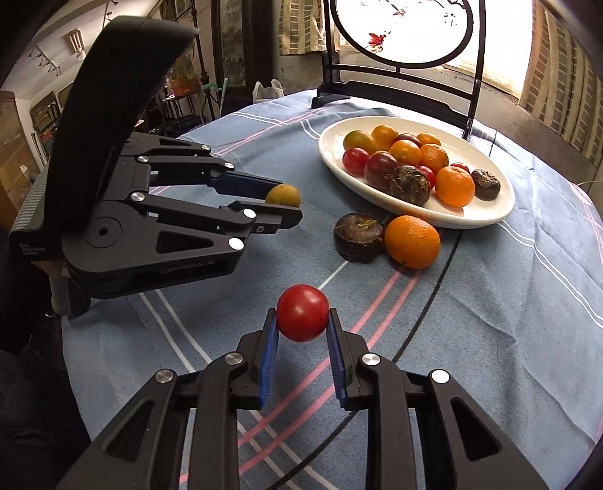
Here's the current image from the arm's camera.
**Question:** Would sliding the orange at (411, 240) a little leftward in the image bring it nearer to the red tomato at (302, 308)?
**Answer:** yes

**Question:** If a grasp were aimed at the exact centre of this view, on which side of the gripper would the orange at (411, 240) be, left or right?
**Answer:** right

**Question:** If a lamp at the camera lit two equally pale objects, which would get less light, the red tomato at (302, 308) or the dark fruit at (358, 233)?
**Answer:** the dark fruit

